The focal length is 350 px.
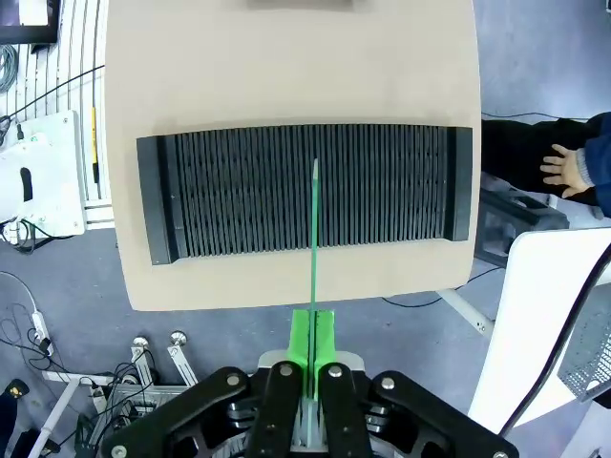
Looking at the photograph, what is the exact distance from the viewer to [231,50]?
1.406 feet

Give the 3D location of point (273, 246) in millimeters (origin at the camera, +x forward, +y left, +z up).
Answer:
(494, 45, -12)

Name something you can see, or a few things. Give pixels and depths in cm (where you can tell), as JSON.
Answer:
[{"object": "long black ribbed rack", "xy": [240, 191], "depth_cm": 46.4}, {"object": "thin pale-green BCB", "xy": [313, 230]}]

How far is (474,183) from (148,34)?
1.872 ft

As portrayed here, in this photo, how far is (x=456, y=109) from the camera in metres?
0.49

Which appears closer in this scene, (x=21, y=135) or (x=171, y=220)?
(x=171, y=220)

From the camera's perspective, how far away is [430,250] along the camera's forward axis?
55.0cm

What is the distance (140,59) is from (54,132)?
280mm

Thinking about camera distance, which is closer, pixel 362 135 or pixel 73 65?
pixel 362 135

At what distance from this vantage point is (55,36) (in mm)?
467

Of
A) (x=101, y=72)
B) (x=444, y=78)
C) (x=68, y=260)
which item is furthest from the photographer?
(x=68, y=260)

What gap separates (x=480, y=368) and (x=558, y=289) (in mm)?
1530

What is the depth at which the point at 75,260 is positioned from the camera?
1.38 metres

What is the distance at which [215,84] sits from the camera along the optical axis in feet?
1.44

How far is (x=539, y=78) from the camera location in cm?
136.6

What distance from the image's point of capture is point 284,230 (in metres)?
0.49

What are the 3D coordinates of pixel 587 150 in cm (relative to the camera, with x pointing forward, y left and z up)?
(63.5, -72.5, 22.6)

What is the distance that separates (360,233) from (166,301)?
0.33 metres
